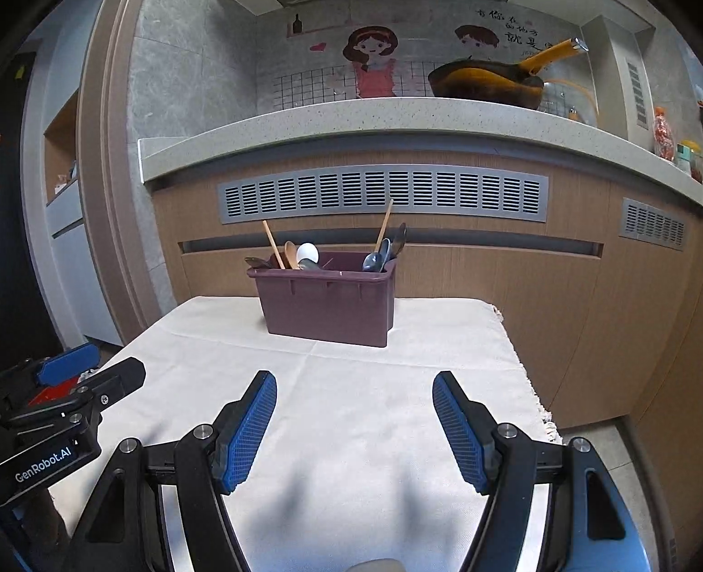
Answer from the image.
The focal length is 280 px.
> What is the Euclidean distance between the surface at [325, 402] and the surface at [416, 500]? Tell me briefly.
Roughly 14.1 centimeters in a straight line.
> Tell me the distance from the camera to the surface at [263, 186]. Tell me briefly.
Depth: 45.9 centimeters.
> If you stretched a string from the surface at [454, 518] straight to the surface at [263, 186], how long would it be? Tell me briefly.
Around 52.3 centimeters, point to point.
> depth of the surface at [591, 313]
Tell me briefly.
Somewhere near 42.2 centimeters.
